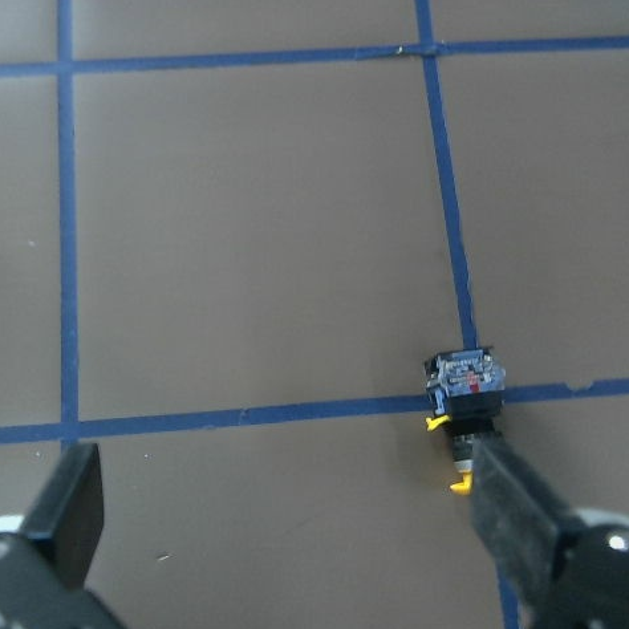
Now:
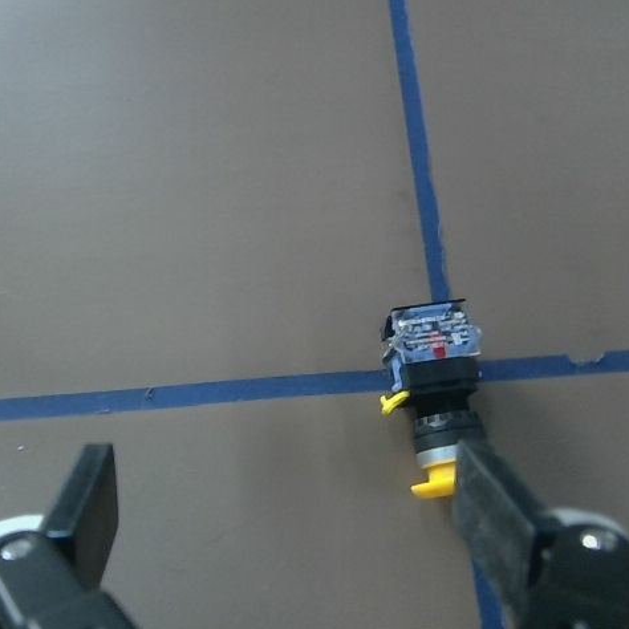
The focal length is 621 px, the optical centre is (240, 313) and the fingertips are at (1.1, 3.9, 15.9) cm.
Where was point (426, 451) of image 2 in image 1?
[462, 461]
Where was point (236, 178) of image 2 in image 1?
[305, 238]
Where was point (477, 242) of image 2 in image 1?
[498, 293]
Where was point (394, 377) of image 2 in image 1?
[437, 403]
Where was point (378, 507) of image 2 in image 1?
[424, 500]
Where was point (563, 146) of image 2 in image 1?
[569, 214]
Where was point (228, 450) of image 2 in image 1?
[308, 457]
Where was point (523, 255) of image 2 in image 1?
[534, 303]
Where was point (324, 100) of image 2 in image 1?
[375, 172]
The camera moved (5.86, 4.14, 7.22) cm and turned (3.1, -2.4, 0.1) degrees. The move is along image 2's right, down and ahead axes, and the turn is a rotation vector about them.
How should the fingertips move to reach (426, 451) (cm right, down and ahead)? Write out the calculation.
Match in image 1: (462, 461)
Lens distortion: small
Without the rotation = (462, 461) rotated by (-3.1, 2.4, -0.1) degrees = (496, 499)
Shift in x = 496 - 426 = 70 px
Pixels from centre = 496 - 240 = 256 px
Depth = (focal length × move right - pixels from centre × move ahead) / shift = (621 × 5.86 - 256 × 7.22) / 70 = (3639.06 - 1848.32) / 70 = 1790.74 / 70 = 25.6 cm
Right of the camera = (x - centre x) × depth / focal length = (426 - 240) × 25.6 / 621 = 7.7 cm
Down from the camera = (y - centre y) × depth / focal length = (451 - 313) × 25.6 / 621 = 5.7 cm
From the fingertips = (right, down, depth) - fingertips = (7.7, 5.7, 25.6) - (1.1, 3.9, 15.9) = (6.6, 1.8, 9.7) cm
Would closing now pinch that exact spot? no
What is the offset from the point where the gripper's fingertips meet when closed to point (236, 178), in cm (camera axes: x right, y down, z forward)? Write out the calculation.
Match in image 1: (305, 238)
Lens distortion: small
Without the rotation = (305, 238) rotated by (-3.1, 2.4, -0.1) degrees = (331, 271)
Shift in x = 331 - 236 = 95 px
Pixels from centre = 331 - 240 = 91 px
Depth = (focal length × move right - pixels from centre × move ahead) / shift = (621 × 5.86 - 91 × 7.22) / 95 = (3639.06 - 657.02) / 95 = 2982.04 / 95 = 31.4 cm
Right of the camera = (x - centre x) × depth / focal length = (236 - 240) × 31.4 / 621 = -0.2 cm
Down from the camera = (y - centre y) × depth / focal length = (178 - 313) × 31.4 / 621 = -6.8 cm
From the fingertips = (right, down, depth) - fingertips = (-0.2, -6.8, 31.4) - (1.1, 3.9, 15.9) = (-1.3, -10.7, 15.5) cm
Would closing now pinch that exact spot? no
